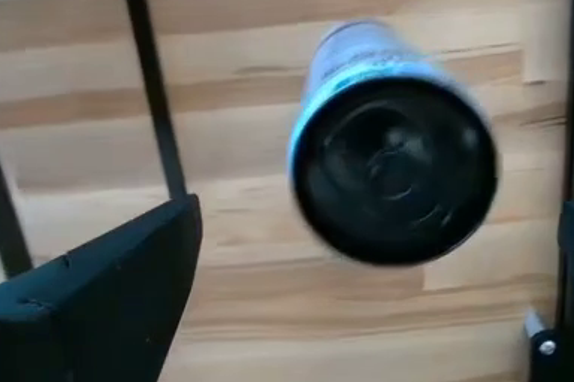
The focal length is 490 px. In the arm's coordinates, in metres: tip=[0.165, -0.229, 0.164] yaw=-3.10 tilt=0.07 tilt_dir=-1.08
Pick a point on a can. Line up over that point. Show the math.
Can: pixel (395, 172)
Where the gripper would land: (388, 183)
Gap right in the image ≈ 0.002 m
Gap up in the image ≈ 0.003 m
Image right, in the arm's axes = (cos(yaw), sin(yaw)) = (cos(-3.10), sin(-3.10)) = (-0.999, -0.042)
Image up, in the arm's axes = (-sin(yaw), cos(yaw)) = (0.042, -0.999)
Move = gap right × image right + gap up × image up = 0.002 × (-0.999, -0.042) + 0.003 × (0.042, -0.999) = (-0.002, -0.003) m
Goal = tip + move = (0.165, -0.229) + (-0.002, -0.003) = (0.163, -0.232) m
Length of the move = √((-0.002)² + (-0.003)²) = 0.004 m
Lined up to begin with (within 0.02 m)? 0.004 < 0.02, so yes
